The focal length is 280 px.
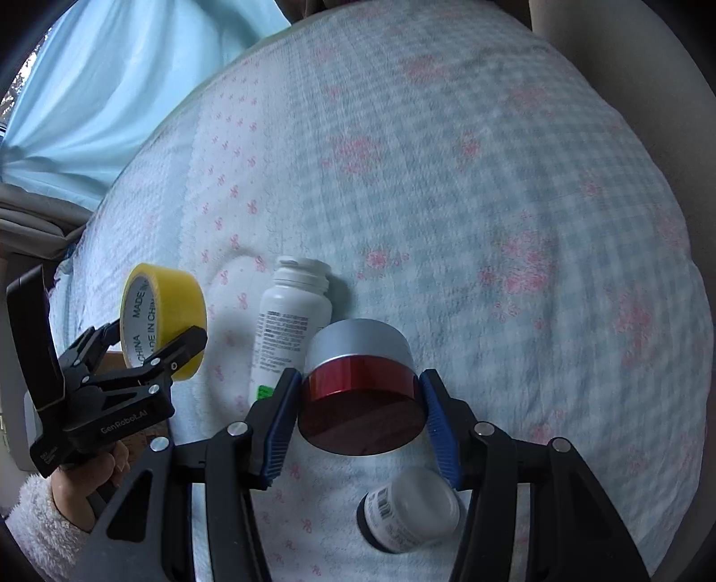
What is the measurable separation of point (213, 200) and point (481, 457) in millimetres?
321

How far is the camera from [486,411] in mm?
143

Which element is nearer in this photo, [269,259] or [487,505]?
[487,505]

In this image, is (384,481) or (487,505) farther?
(384,481)

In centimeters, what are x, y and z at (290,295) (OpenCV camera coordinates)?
(-4.1, -0.7, 16.2)

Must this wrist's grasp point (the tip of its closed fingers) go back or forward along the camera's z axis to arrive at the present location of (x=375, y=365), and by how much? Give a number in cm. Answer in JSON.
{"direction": "back", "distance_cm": 3.0}

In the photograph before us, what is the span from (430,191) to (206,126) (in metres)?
0.364

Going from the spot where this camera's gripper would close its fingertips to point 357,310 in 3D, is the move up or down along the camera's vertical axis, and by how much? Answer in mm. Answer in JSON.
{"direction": "up", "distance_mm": 34}

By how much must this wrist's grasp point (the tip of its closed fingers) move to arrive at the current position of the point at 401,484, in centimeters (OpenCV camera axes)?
(2.3, 6.4, 0.1)

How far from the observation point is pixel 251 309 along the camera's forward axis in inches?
8.67

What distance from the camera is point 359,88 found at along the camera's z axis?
0.206m

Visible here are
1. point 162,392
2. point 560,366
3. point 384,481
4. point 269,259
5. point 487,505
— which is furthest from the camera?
point 269,259

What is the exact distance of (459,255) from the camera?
6.30 inches

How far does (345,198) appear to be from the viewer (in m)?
0.196

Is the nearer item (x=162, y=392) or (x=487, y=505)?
(x=487, y=505)

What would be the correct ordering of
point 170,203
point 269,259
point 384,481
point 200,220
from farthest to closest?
point 170,203 → point 200,220 → point 269,259 → point 384,481

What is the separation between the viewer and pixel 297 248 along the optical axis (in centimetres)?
20.7

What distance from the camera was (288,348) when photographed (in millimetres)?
158

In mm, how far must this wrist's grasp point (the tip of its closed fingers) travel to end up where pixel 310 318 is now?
53

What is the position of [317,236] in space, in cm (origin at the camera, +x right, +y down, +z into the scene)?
(-3.1, -5.3, 20.2)

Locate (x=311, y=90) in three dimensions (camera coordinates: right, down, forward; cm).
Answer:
(-5.2, -23.7, 23.0)

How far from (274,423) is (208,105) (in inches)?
19.42

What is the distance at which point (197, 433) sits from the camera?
0.237 m

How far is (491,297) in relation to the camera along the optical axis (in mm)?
150

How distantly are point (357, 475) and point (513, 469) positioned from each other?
0.484 ft

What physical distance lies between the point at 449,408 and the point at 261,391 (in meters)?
0.117

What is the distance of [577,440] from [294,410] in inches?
6.62
